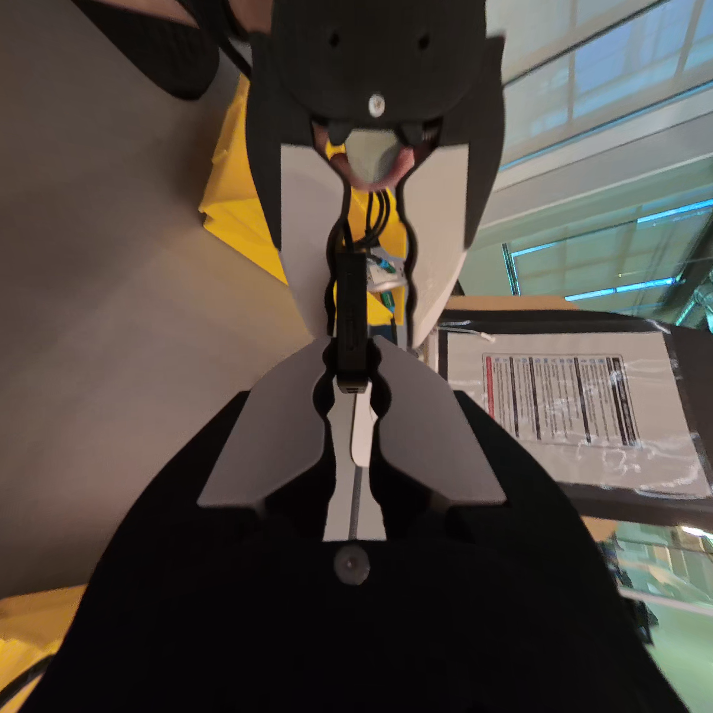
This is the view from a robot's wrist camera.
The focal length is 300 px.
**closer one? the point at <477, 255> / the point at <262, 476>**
point at <262, 476>

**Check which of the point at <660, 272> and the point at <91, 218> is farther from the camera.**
point at <660, 272>

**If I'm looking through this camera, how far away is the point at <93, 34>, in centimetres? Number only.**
24.5

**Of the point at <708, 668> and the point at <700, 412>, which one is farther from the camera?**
point at <708, 668>

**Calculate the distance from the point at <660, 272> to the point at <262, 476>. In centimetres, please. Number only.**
604.5

